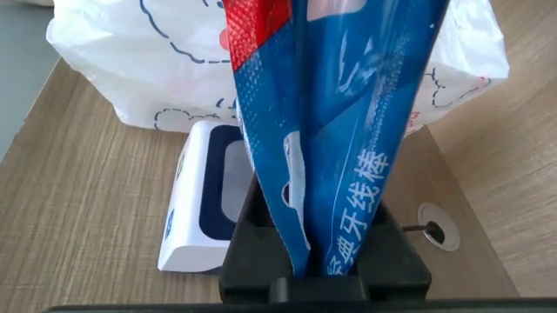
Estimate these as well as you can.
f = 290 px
camera-to-point (x=115, y=84) minus camera-to-scanner seen at (x=204, y=209)? Roughly is fine. Write numbers in words.
Answer: four centimetres
Which is farther away in this picture, the packet seen at (x=336, y=122) or point (x=16, y=181)?
Answer: point (x=16, y=181)
How long would a straight line from the packet seen at (x=336, y=122) to the scanner seen at (x=204, y=209) be? Roughly is fine. Write numbers in words.
Answer: eleven centimetres
How do point (x=241, y=266) and point (x=117, y=136) compare, which is closer to the camera?
Answer: point (x=241, y=266)
What depth would a depth sensor at the camera report for point (x=446, y=60)? Roughly is fine. Write numbers in words.
Answer: twenty-one centimetres
Which would the camera see as farther away: point (x=89, y=183) or point (x=446, y=208)?
Answer: point (x=446, y=208)
Between point (x=446, y=208) and point (x=115, y=84), what's the distance? Roughly is fine. Write numbers in words.
Answer: thirty-seven centimetres
